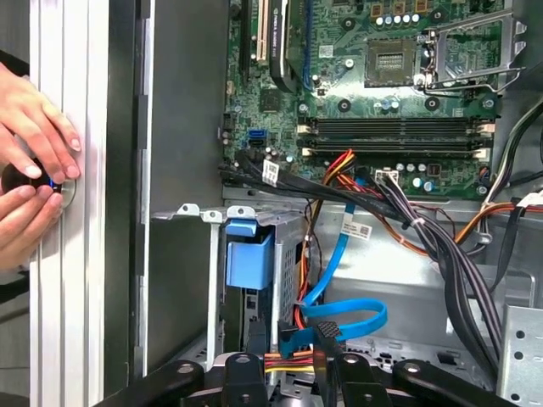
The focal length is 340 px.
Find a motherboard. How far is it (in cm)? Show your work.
Pixel: (331, 76)
Opposite edges: (226, 89), (498, 100)
Apparent size = √((498 - 226)² + (100 - 89)²) = 272 px
Actual size ≈ 24.3 cm
Distance = focal length · actual size / apparent size = 340 · 24.3 / 272 = 30.4 cm
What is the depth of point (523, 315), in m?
0.153
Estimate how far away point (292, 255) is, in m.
0.239
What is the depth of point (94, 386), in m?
0.434
